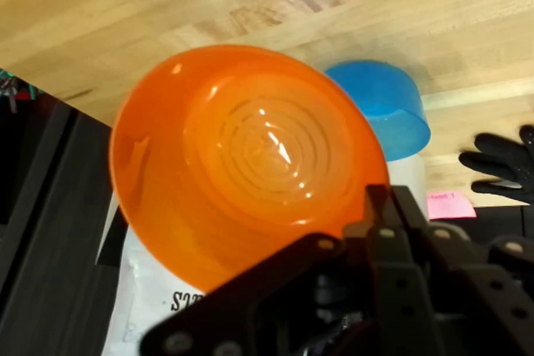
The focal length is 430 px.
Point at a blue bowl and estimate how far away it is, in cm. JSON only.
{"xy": [376, 84], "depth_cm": 34.0}
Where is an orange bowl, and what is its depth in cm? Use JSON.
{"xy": [246, 159], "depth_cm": 20.5}
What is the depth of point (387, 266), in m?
0.102
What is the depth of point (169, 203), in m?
0.196
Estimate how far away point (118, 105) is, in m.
0.483
